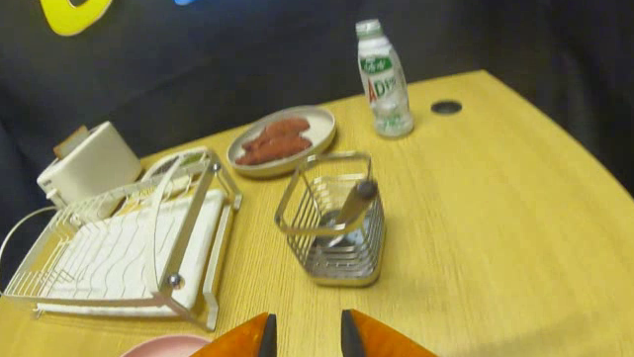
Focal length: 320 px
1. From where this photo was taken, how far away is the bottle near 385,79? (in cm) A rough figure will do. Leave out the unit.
42
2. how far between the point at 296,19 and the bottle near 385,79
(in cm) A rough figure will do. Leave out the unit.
30
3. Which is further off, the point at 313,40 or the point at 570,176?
point at 313,40
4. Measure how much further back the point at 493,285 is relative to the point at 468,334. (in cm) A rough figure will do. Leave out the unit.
3
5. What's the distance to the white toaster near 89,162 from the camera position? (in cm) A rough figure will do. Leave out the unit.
53
